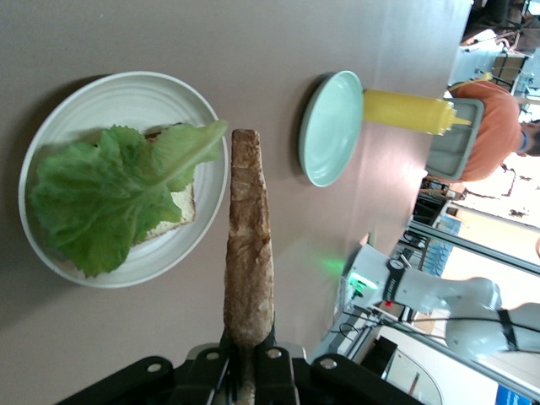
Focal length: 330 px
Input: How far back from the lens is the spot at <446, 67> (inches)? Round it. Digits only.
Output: 48
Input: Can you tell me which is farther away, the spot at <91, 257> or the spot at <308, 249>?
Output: spot at <308, 249>
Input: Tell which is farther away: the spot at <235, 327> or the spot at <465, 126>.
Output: spot at <465, 126>
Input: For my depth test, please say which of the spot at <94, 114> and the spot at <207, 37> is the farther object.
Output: spot at <207, 37>
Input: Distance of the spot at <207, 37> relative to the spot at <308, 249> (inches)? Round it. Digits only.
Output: 19
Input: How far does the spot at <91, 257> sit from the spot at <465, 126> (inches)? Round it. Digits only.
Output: 76
